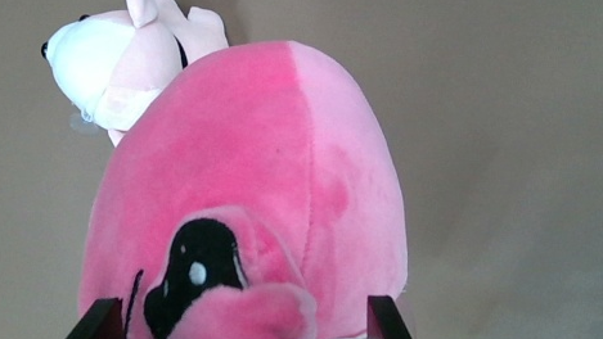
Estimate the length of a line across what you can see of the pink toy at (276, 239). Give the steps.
Real span ≈ 11.5 cm
Opposite edges: (88, 239), (405, 239)
Apparent span = 405 - 88 = 317 px
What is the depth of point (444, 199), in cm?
61.6
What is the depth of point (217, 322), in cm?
12.4
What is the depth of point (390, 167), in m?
0.19
